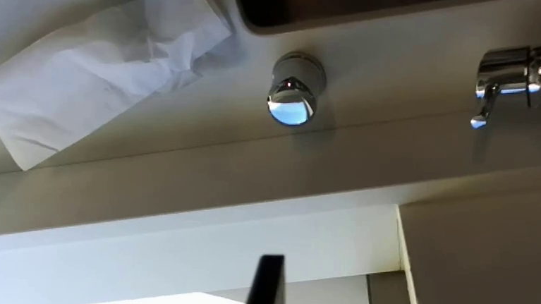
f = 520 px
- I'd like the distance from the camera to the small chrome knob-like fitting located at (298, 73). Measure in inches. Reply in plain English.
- The small chrome knob-like fitting located at (298, 73) has a depth from the camera of 16.8 in.
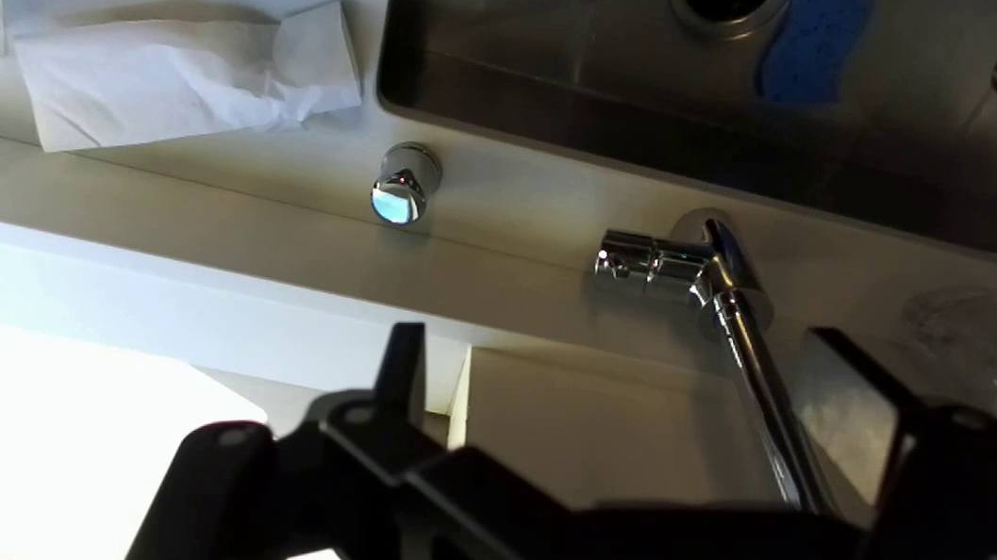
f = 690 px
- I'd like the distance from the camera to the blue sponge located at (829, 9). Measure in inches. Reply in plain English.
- The blue sponge located at (829, 9) has a depth from the camera of 23.9 in.
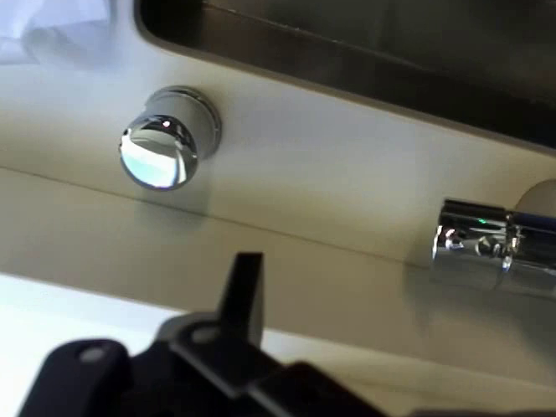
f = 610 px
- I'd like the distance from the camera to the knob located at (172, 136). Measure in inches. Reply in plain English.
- The knob located at (172, 136) has a depth from the camera of 12.2 in.
